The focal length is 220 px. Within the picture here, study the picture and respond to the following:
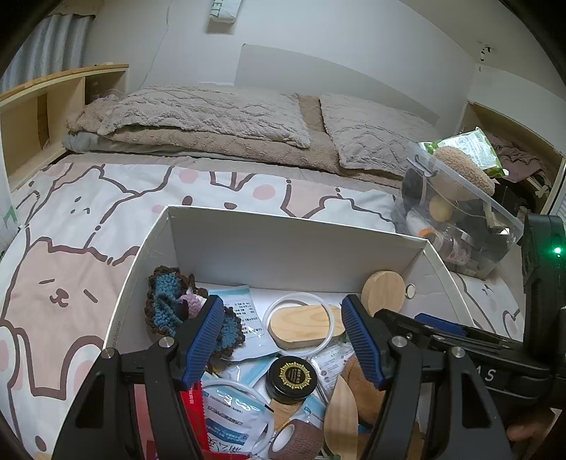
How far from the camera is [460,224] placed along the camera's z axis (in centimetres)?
33.7

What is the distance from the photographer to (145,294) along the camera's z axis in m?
0.147

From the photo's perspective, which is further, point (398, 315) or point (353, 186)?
point (353, 186)

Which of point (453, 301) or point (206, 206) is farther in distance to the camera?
point (206, 206)

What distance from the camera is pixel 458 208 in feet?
1.064

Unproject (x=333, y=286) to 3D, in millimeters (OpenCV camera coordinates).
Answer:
(69, 58, 276)

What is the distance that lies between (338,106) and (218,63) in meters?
0.565

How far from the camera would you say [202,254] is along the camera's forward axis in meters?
0.227

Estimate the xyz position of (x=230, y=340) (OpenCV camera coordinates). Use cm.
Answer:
(-4.6, 9.0, 18.1)

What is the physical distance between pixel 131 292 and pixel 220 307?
0.074 metres

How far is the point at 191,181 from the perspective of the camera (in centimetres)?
41.4

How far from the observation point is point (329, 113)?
728mm

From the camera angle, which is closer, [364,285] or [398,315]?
[398,315]

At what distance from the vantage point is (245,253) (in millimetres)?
231

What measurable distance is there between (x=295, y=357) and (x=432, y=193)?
1.341ft

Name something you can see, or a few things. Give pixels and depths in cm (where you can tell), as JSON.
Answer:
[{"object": "wooden shelf", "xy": [35, 113]}, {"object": "clear plastic tub", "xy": [460, 212]}, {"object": "white cardboard box", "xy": [297, 226], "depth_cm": 21.6}, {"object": "black jar", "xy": [292, 375], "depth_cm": 17.6}, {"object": "oval wooden lid", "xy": [301, 324], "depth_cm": 22.3}]

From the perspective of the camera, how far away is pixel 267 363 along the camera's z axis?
0.188 m

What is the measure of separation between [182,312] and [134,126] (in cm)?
59.7
